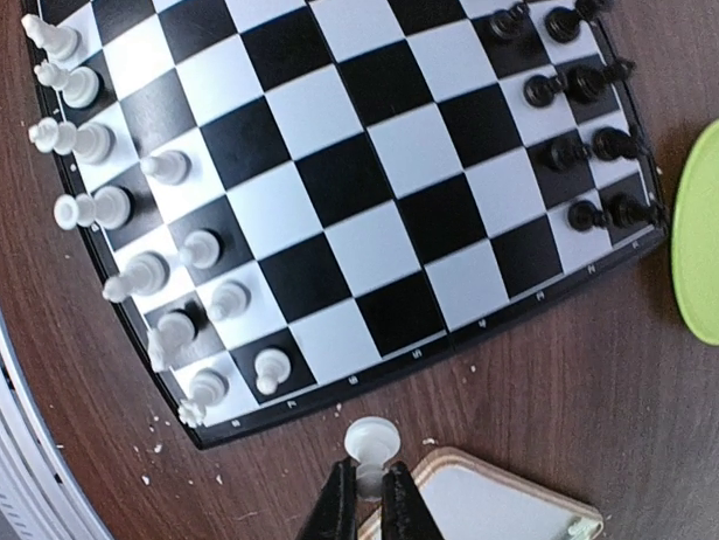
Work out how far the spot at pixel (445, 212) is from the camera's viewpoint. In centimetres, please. Approximately 16.4 cm.
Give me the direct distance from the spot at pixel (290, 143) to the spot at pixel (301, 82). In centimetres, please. About 2.6 cm.
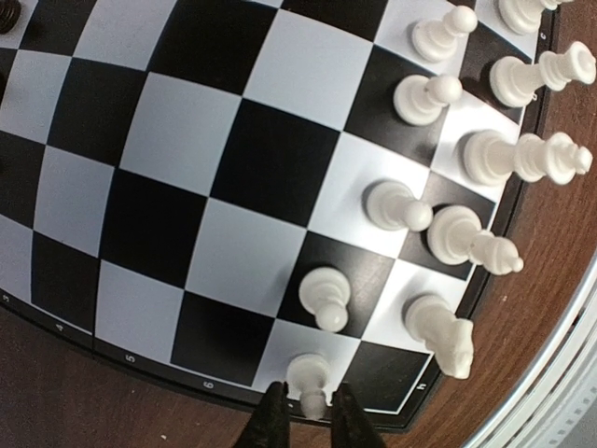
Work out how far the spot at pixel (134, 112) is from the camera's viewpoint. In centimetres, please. Approximately 8.2 cm.
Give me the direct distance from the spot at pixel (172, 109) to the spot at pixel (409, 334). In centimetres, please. About 10.8 cm.
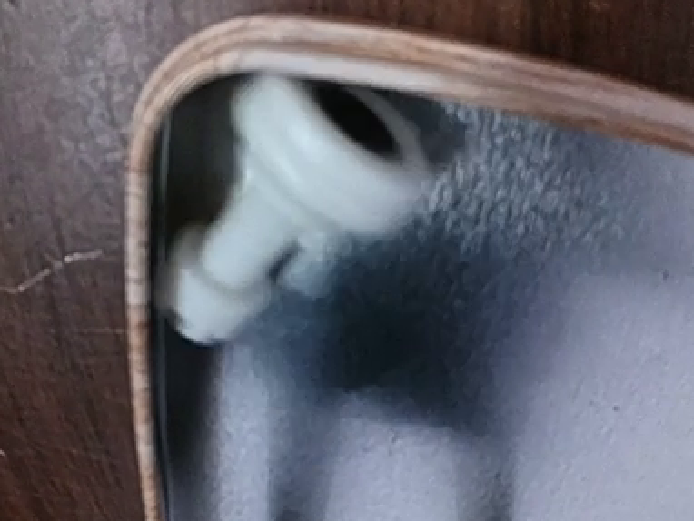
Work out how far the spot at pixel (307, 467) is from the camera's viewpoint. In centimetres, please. Approximately 8.3 cm.
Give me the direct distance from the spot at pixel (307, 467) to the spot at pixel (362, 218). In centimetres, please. About 4.1 cm.
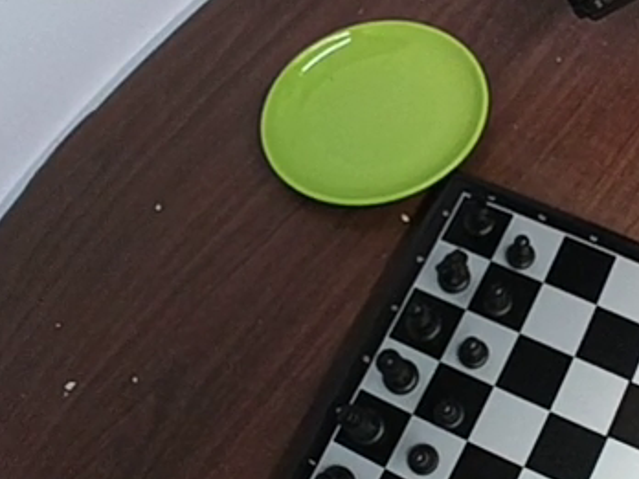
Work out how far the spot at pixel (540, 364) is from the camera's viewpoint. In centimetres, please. Approximately 29.8 cm.
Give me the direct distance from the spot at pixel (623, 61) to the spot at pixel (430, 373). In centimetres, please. About 25.6 cm.
